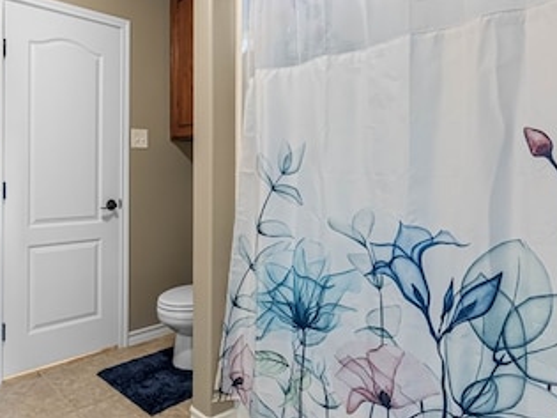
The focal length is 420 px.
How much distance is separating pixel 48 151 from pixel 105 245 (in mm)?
702

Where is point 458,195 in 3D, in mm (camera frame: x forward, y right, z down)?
(1279, 449, -45)

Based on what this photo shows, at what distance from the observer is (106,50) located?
2.42m

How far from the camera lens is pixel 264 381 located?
1739 mm

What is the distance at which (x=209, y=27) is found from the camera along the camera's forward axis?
174 centimetres

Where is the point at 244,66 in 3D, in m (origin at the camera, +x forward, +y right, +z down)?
(1.80, -0.17, -0.63)

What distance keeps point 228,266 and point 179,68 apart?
1.56 metres

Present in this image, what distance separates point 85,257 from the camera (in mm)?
2444

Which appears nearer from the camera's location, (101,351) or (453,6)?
(453,6)

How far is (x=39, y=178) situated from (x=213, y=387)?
147 centimetres

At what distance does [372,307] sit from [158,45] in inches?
88.0

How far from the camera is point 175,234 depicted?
2976 millimetres

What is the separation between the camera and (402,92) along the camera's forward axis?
1.34m

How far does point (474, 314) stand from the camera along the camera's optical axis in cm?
127

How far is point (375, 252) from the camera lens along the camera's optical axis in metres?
1.43

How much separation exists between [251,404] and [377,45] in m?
1.42

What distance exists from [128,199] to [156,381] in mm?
1114

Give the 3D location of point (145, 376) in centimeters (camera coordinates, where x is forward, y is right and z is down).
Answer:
(231, -77, 93)

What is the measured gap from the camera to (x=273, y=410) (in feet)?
5.65

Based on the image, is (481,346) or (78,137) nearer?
(481,346)

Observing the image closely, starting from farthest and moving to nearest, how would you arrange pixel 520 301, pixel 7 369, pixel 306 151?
1. pixel 7 369
2. pixel 306 151
3. pixel 520 301

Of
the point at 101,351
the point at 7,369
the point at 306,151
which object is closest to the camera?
the point at 306,151

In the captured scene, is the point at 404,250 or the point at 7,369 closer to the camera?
the point at 404,250
